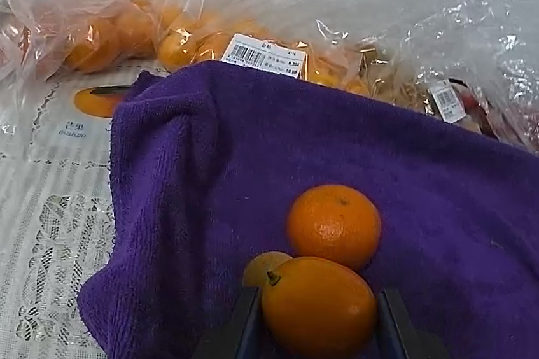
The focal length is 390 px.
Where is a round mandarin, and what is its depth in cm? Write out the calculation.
Location: (334, 226)
Endpoints: (289, 212), (380, 236)
Apparent span = sqrt((380 - 289)^2 + (236 - 212)^2) = 94 px
Actual span ≈ 4.2 cm
Depth = focal length * actual span / apparent span = 390 * 4.2 / 94 = 17.4 cm
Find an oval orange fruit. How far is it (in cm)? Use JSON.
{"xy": [319, 307], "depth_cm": 10.6}
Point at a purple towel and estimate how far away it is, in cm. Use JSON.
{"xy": [453, 191], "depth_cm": 26.2}
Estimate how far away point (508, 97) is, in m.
0.339
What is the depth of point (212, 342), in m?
0.088
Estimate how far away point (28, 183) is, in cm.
15.3
